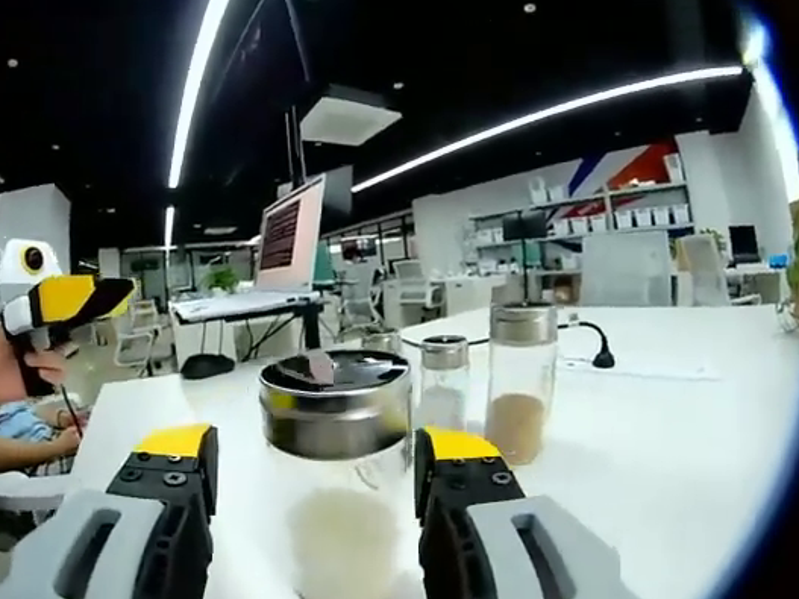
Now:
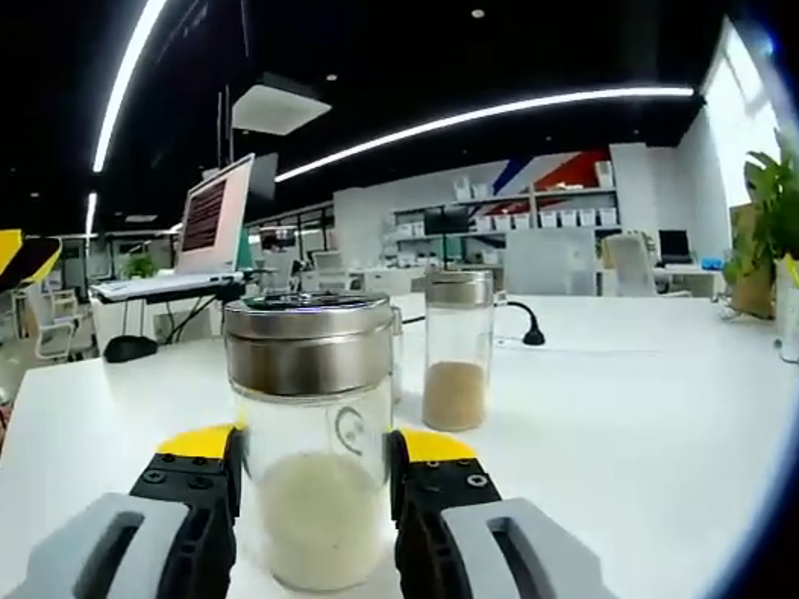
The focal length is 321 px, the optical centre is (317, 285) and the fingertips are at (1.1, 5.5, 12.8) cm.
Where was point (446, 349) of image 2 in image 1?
[509, 382]
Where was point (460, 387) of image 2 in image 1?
[520, 420]
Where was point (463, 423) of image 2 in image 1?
[521, 457]
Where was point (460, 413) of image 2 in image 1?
[519, 446]
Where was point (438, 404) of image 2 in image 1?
[499, 436]
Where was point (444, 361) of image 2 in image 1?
[507, 393]
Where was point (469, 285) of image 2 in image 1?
[532, 323]
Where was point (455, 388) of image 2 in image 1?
[516, 421]
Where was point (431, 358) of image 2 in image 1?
[493, 393]
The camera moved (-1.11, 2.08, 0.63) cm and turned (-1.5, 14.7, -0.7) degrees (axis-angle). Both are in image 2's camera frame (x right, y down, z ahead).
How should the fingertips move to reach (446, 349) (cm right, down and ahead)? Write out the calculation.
Match in image 1: (509, 382)
Lens distortion: too large to triangulate
Depth by eye ~ 22.1 cm
Right of the camera ~ 9.6 cm
Down from the camera ~ 4.8 cm
Offset = (right, down, depth) - fingertips = (9.6, 4.8, 22.1) - (1.1, 5.5, 12.8) = (8.5, -0.7, 9.3) cm
Between the fingers? no
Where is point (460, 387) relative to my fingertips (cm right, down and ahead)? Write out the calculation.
Match in image 1: (520, 420)
Lens distortion: too large to triangulate
Depth by eye ~ 21.6 cm
Right of the camera ~ 10.7 cm
Down from the camera ~ 7.7 cm
Offset = (right, down, depth) - fingertips = (10.7, 7.7, 21.6) - (1.1, 5.5, 12.8) = (9.6, 2.2, 8.8) cm
Between the fingers? no
